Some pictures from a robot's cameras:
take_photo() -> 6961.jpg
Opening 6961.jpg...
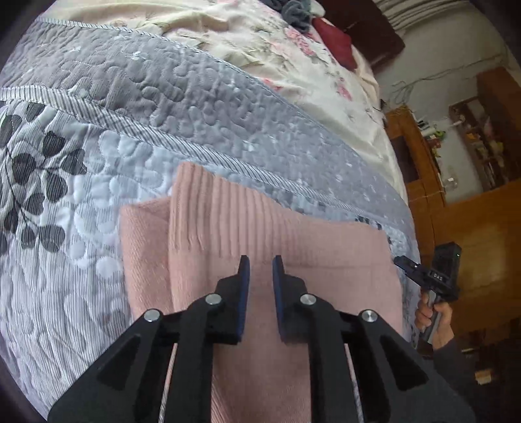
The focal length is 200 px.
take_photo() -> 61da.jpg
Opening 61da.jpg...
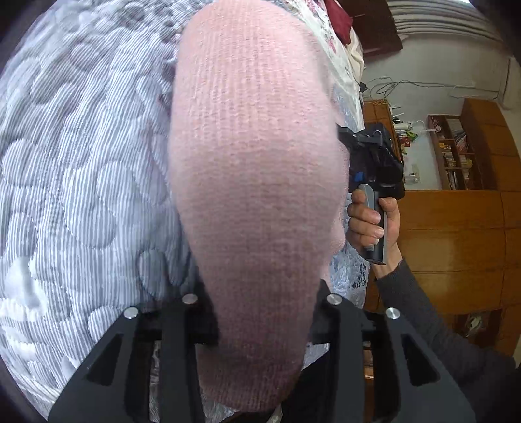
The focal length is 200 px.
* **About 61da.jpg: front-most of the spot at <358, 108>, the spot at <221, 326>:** the spot at <221, 326>
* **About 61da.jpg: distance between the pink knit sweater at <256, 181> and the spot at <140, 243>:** 6.3 cm
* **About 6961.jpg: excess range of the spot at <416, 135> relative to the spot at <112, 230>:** 137.9 cm
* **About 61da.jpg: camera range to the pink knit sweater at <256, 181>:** 5.7 cm
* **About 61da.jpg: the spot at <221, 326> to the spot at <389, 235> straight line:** 28.4 cm
